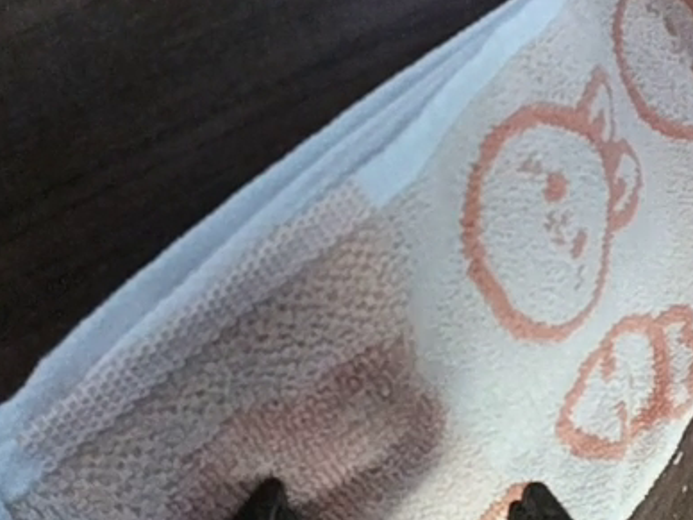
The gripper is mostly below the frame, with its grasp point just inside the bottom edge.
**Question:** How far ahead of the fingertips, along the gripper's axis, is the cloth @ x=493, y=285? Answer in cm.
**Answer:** About 3.0 centimetres

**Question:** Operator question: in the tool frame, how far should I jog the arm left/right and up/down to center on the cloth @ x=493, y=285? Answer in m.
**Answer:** 0.017 metres right / 0.028 metres up

